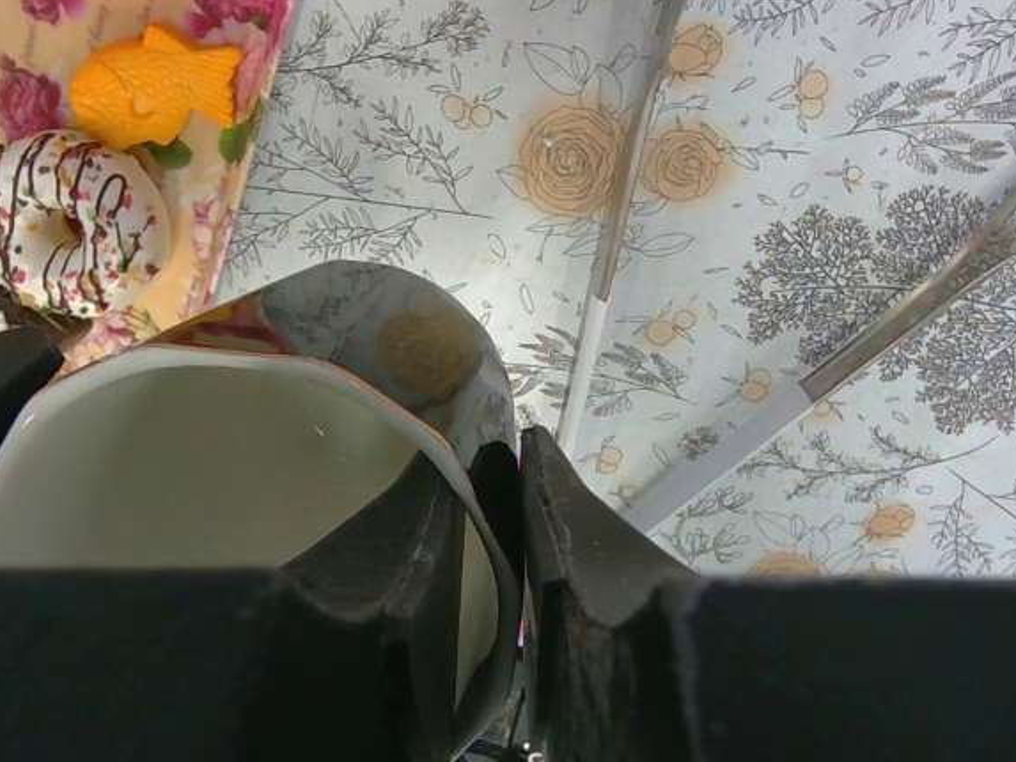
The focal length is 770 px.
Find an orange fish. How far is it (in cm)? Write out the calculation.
Location: (153, 85)
Endpoints: (70, 85), (234, 85)
Size in the image = 234 - 70 = 164 px
Actual size ≈ 5.5 cm
Depth = focal length * actual size / size in the image = 770 * 5.5 / 164 = 25.8 cm
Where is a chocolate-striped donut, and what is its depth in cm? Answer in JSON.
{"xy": [75, 222], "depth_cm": 29.0}
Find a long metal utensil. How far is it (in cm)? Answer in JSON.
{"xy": [632, 144], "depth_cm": 28.3}
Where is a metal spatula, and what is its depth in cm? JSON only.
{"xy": [977, 257], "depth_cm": 29.2}
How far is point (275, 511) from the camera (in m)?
0.168
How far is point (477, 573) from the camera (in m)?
0.113
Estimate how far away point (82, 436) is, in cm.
11.7
